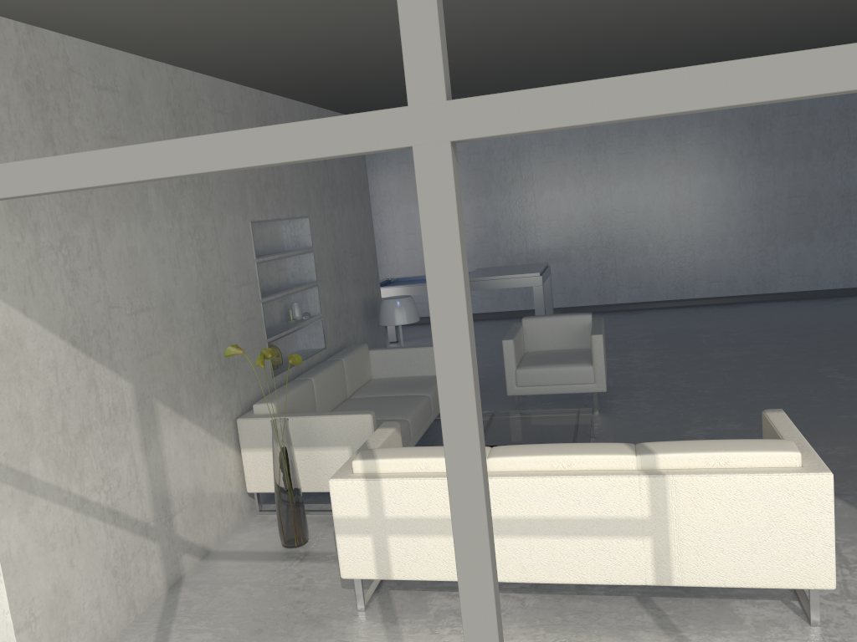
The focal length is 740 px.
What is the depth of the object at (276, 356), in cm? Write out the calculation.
Edges: (272, 343), (276, 369)
True span ≈ 17.8 cm
Span in pixels = √((276 − 272)² + (369 − 343)²) = 26 px
Depth = focal length × true span / span in pixels = 740 × 17.8 / 26 = 506.6 cm
